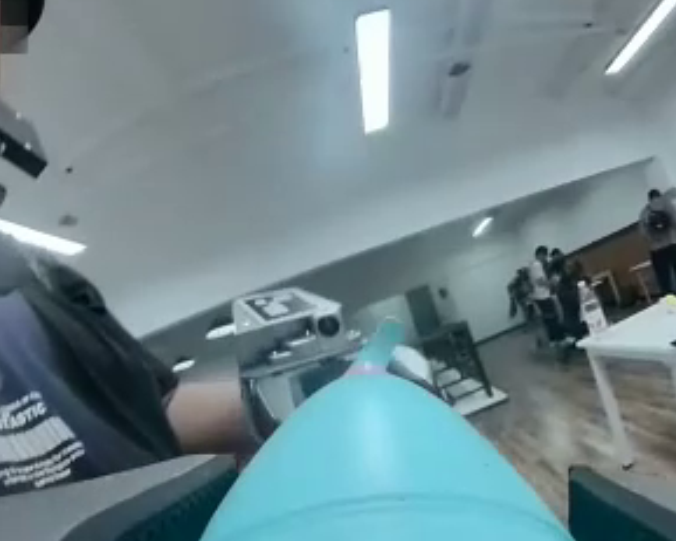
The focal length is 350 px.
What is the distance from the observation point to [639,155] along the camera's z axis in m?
3.943

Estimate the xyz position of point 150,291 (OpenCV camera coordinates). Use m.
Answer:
(-2.470, 0.260, 4.513)

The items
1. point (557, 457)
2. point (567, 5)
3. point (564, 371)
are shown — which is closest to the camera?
point (557, 457)

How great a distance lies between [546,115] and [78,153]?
5.783 meters

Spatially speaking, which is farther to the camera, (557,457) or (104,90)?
(104,90)

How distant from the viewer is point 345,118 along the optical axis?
163.06 inches

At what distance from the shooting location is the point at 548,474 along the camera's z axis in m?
1.868

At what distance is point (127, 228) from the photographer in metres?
4.557

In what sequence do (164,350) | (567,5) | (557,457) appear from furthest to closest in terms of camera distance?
(164,350) → (567,5) → (557,457)

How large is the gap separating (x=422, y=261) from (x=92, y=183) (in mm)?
4687

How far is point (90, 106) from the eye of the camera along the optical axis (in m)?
3.027

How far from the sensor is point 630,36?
95.12 inches

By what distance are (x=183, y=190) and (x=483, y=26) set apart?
3.924 metres

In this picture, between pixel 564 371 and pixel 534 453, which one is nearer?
pixel 534 453

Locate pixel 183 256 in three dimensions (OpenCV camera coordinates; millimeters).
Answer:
(-1993, -187, 4501)

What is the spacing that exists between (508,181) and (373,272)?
2.477 metres

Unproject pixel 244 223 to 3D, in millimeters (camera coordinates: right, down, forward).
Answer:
(-1183, -588, 4469)

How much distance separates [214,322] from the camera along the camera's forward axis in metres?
6.193

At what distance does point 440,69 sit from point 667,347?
359.6 cm

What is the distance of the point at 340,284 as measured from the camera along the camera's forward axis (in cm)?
559.7

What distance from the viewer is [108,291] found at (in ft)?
14.919

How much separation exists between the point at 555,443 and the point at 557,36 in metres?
4.154
